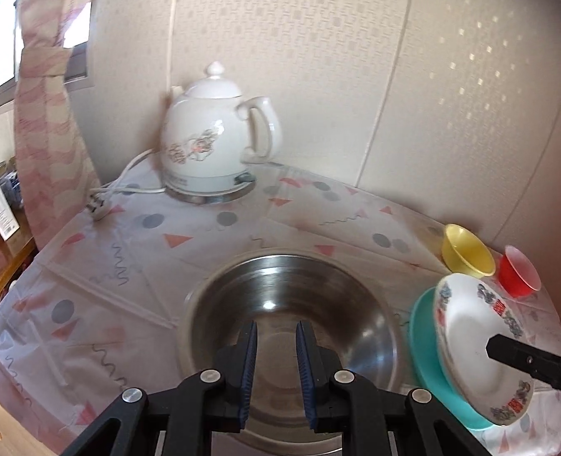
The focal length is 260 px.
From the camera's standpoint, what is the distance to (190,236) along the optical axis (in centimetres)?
30.5

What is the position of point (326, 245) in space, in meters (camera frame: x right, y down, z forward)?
(0.061, 0.022, 0.332)

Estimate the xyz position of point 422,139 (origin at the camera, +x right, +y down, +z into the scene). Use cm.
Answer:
(25.8, -16.9, 40.1)

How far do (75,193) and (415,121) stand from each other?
0.652 metres

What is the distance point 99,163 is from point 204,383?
27.37 inches

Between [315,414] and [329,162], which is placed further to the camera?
[329,162]

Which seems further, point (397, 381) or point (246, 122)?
point (246, 122)

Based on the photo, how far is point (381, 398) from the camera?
6.5 centimetres

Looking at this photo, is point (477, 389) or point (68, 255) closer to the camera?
point (477, 389)

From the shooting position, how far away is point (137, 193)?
359 millimetres

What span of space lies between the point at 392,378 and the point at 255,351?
128 mm

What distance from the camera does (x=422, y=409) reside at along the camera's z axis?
52 mm

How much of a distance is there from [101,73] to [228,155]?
424 millimetres

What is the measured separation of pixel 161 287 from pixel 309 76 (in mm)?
386

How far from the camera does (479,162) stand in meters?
0.389

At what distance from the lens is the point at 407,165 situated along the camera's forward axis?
0.439m

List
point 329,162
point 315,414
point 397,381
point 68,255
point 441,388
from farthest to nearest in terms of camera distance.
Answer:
point 329,162 > point 68,255 > point 441,388 > point 397,381 > point 315,414

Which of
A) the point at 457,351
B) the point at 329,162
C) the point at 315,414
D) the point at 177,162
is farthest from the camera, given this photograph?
the point at 329,162

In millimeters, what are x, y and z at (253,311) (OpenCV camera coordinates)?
(-26, 78, 232)

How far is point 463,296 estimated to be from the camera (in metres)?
0.255

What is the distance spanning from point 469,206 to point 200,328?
1.840 feet

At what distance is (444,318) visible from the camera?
21.3 centimetres

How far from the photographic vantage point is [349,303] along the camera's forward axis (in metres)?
0.224
